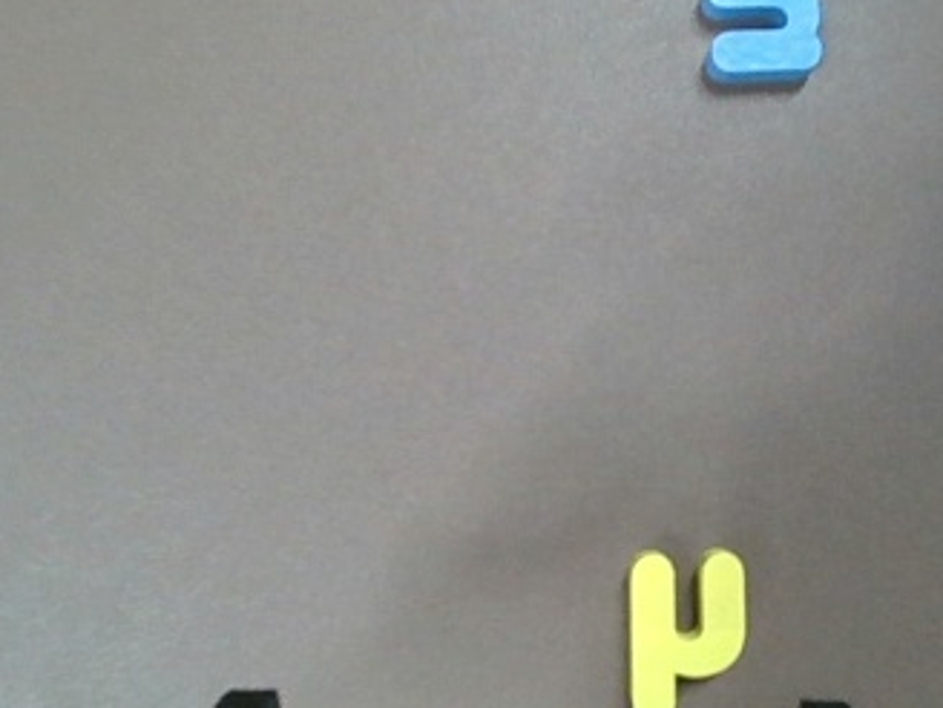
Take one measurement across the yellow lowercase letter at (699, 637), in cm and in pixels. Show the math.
Actual size ≈ 2.4 cm
Opposite edges: (628, 637), (746, 637)
Size in the image = 746 − 628 = 118 px
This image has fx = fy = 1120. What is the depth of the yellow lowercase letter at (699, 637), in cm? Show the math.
Depth = focal length × actual size / size in the image = 1120 × 2.4 / 118 = 22.8 cm
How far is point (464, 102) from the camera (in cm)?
23.8
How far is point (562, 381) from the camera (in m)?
0.235
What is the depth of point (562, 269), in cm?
23.7
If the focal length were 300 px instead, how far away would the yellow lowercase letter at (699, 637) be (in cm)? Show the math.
Depth = focal length × actual size / size in the image = 300 × 2.4 / 118 = 6.1 cm
